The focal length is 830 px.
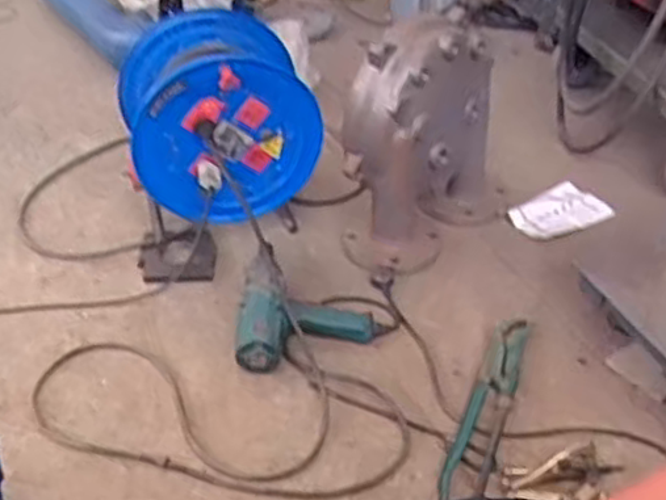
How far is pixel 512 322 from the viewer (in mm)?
1282

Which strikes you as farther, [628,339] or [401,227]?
[401,227]

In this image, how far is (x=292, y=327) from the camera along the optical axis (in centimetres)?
123.8

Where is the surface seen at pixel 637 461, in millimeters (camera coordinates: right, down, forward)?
(407, 282, 1075)

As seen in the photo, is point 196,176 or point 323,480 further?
point 196,176

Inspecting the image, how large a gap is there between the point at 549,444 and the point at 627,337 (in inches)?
10.27

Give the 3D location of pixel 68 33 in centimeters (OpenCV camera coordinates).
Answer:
(-64.9, -53.3, 212.2)

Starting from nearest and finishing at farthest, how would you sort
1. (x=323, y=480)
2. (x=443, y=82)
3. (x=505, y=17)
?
(x=323, y=480) → (x=443, y=82) → (x=505, y=17)

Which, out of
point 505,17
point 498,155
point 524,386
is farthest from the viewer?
point 505,17

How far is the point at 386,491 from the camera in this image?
104.2 cm

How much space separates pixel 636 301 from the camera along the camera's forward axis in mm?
1202

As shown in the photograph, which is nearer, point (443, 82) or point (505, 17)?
point (443, 82)

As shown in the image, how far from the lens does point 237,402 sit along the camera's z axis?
1.175 m

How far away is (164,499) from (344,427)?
253 mm

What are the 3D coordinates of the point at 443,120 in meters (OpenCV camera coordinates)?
(0.181, -0.212, 1.360)

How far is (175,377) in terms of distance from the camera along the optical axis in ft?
3.972

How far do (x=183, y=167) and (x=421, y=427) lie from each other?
0.552 metres

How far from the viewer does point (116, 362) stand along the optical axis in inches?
48.70

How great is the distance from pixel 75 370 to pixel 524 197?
866 mm

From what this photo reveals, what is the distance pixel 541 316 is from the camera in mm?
1297

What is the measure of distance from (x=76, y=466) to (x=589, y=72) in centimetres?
139.7

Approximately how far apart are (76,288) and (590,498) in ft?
2.799

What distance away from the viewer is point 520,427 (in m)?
1.122
